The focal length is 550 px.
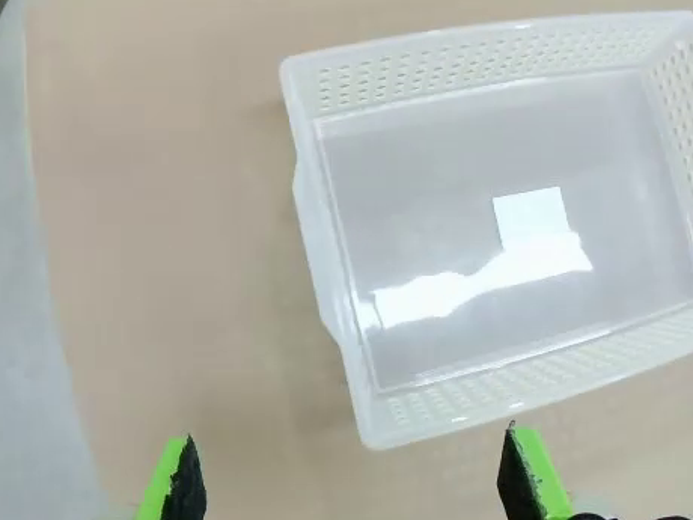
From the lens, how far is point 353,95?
329mm

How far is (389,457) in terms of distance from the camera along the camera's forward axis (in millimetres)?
339

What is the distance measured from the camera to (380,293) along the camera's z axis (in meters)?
0.346

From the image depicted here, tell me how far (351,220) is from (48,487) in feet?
3.997

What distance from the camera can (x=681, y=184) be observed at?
35.4cm

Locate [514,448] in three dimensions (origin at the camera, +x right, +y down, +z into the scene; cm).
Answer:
(4.0, 4.5, 12.1)

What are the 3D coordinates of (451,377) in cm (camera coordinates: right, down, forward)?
(6.8, 7.6, 34.3)

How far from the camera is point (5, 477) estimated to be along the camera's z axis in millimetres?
1123

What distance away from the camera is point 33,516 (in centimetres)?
111.8

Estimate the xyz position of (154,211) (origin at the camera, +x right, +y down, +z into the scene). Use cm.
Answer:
(-12.7, -3.3, 34.7)

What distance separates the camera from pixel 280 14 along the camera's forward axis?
357 millimetres

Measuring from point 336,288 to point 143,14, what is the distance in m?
0.255

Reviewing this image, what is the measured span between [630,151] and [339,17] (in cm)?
22.9

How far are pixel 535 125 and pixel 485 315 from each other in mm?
135

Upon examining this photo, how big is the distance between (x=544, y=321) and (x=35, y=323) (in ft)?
3.917

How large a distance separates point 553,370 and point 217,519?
0.240 m

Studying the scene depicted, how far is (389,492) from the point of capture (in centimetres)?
33.8

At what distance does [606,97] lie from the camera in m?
0.358
